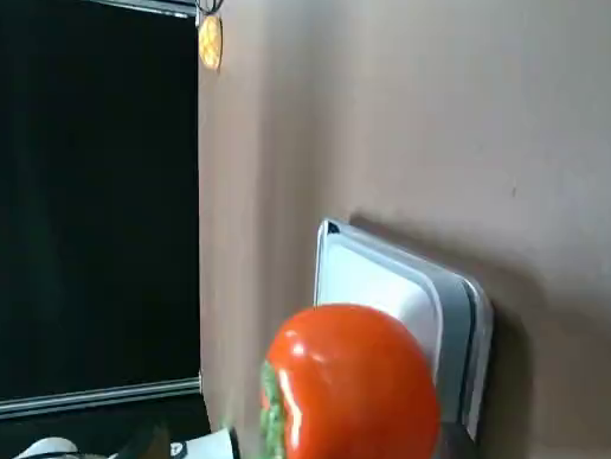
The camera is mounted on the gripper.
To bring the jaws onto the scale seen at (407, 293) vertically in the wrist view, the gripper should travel 1.3 inches up.
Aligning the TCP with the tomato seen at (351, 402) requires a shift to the right.
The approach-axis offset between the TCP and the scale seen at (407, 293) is 2.6 inches.
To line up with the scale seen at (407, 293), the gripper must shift right.
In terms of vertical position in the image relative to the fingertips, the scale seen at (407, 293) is further up.
